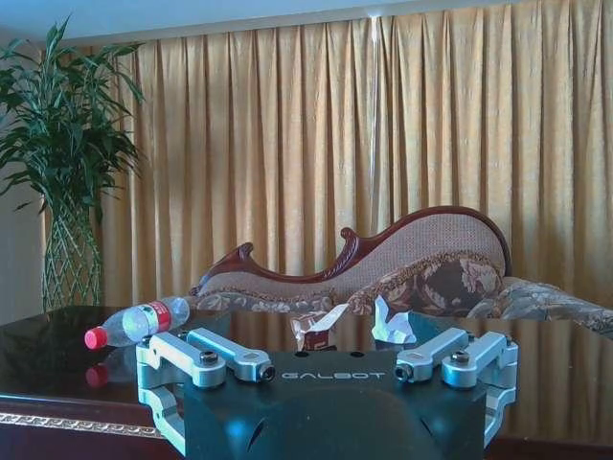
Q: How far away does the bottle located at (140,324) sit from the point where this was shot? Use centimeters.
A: Approx. 65.5 cm
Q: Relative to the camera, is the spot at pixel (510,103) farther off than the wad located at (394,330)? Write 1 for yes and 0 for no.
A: 1
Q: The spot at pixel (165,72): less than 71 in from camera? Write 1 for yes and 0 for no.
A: 0
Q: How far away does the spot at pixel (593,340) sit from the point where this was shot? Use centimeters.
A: Approx. 64.2 cm
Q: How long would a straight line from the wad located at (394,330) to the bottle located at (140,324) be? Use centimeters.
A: Approx. 44.2 cm
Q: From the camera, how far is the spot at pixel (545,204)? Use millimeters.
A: Approx. 2375 mm
